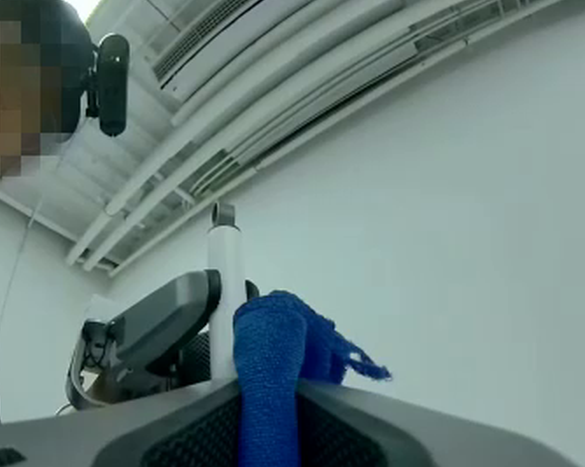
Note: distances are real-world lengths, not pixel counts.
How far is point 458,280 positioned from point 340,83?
3.902ft

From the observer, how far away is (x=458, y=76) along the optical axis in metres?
1.159

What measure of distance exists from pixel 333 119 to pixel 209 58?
73.8 cm

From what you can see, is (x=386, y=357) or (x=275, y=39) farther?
(x=275, y=39)

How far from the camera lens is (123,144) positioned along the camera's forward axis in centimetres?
169.7

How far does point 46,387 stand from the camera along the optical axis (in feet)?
4.534

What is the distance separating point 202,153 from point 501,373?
1.673 meters

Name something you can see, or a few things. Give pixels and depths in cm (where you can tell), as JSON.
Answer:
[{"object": "cloth", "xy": [268, 404], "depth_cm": 8.5}, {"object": "handle", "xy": [223, 247]}]

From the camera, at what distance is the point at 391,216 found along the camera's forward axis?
994mm

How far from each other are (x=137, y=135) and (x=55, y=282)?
1.558m

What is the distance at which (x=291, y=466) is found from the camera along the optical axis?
74 mm

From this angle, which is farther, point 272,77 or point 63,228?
point 63,228

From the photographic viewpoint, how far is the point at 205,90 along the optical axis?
51.71 inches

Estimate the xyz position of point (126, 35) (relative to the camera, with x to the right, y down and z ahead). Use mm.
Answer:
(-942, -1182, 1188)

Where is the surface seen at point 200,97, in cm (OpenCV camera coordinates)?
(-49.8, -76.4, 133.4)

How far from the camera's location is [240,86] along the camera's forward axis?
124.2 cm

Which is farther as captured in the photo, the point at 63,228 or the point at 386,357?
the point at 63,228

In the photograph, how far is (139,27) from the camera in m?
1.174
